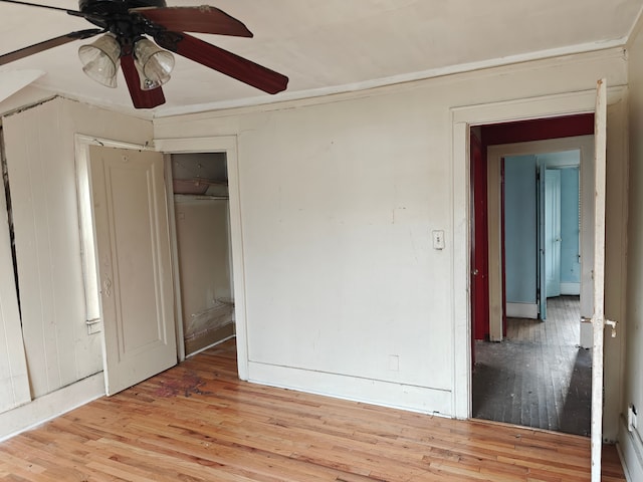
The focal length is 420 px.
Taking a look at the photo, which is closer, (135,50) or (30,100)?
(135,50)

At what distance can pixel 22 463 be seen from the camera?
2.51m

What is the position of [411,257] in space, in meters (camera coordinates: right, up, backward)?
(0.64, -0.12, -2.95)

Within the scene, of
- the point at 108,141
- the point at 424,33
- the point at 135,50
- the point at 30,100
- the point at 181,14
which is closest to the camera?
the point at 181,14

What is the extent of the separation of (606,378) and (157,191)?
12.0 ft

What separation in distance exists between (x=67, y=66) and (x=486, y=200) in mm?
3889

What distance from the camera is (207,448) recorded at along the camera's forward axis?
261cm

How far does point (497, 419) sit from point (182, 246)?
319cm

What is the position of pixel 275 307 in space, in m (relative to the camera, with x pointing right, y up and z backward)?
(-0.38, -0.55, -3.46)

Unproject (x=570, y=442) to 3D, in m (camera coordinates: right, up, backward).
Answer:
(1.52, -1.23, -2.55)

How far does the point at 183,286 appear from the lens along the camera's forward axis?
4266 mm

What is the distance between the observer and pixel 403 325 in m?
3.02

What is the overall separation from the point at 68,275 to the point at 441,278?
276 cm

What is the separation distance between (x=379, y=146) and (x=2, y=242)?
8.63ft

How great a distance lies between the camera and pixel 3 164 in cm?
279

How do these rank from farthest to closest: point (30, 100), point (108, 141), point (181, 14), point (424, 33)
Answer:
point (108, 141), point (30, 100), point (424, 33), point (181, 14)

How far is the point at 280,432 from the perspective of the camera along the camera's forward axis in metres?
2.78

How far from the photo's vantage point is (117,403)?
3.27 m

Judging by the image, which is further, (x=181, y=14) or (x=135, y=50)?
(x=135, y=50)

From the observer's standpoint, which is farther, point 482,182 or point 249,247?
point 482,182

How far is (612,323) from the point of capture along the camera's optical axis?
2.02 metres

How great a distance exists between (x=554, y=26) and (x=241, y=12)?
158 cm

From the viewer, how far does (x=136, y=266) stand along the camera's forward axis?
3578mm
